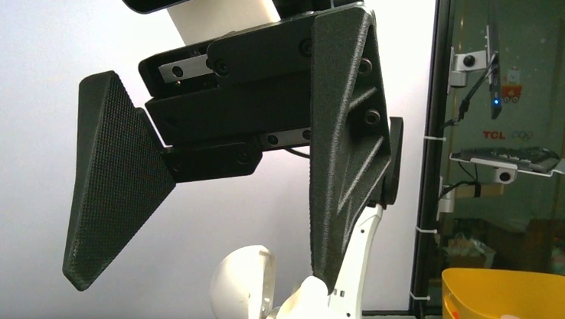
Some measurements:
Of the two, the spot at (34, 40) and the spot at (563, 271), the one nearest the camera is the spot at (34, 40).
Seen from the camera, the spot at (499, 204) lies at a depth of 2.65 metres.
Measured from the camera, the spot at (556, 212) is 2.62 metres away.
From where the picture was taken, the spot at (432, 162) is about 0.71 metres away.
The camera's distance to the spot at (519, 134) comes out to 2.52 metres.
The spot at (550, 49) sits 2.43 metres from the camera.
